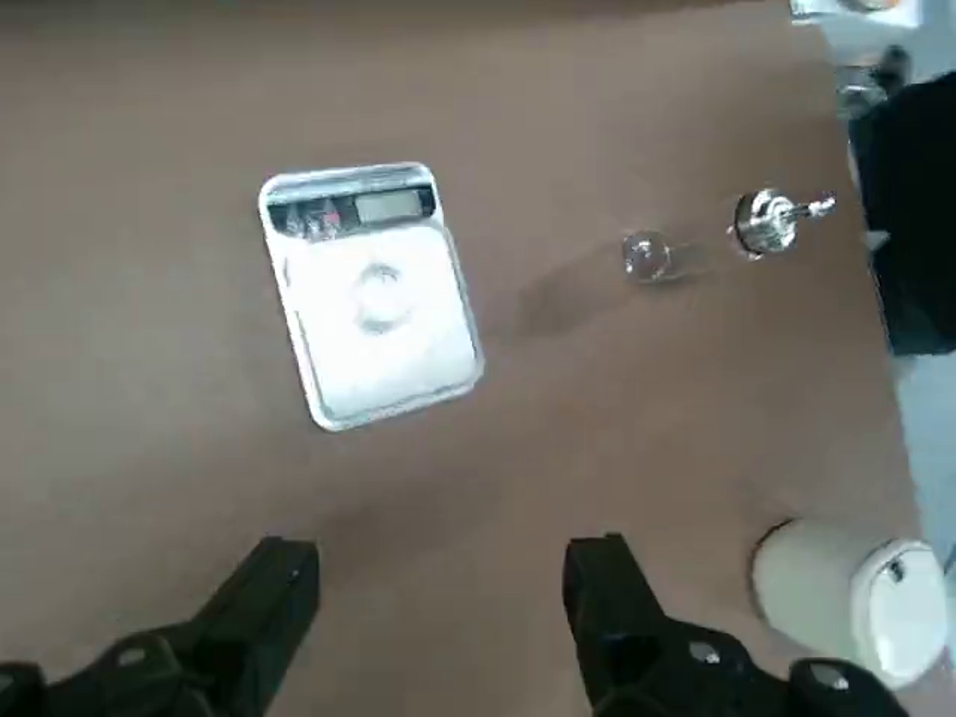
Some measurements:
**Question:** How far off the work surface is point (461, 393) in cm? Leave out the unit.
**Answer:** 0.0

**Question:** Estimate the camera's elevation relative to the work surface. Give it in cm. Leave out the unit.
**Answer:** 49.7

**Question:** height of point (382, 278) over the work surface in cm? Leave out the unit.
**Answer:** 2.0

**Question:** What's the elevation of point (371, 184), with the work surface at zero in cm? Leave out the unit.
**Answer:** 1.8

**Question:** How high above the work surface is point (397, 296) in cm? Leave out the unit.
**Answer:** 2.1

